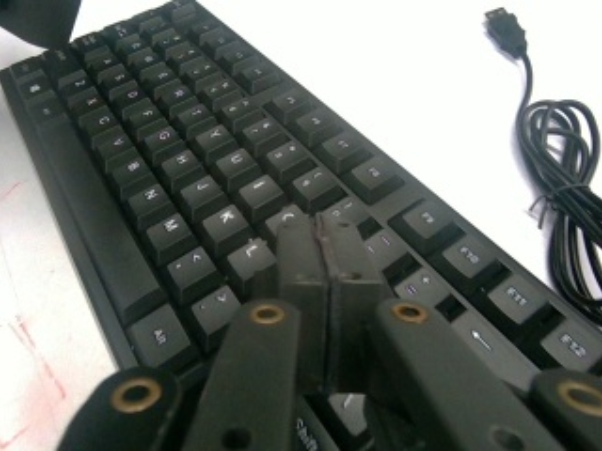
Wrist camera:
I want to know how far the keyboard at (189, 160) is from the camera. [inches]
~6.7 inches.
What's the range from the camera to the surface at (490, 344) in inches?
~4.8 inches.
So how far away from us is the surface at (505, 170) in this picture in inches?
~7.7 inches.
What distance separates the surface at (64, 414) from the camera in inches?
~5.1 inches.
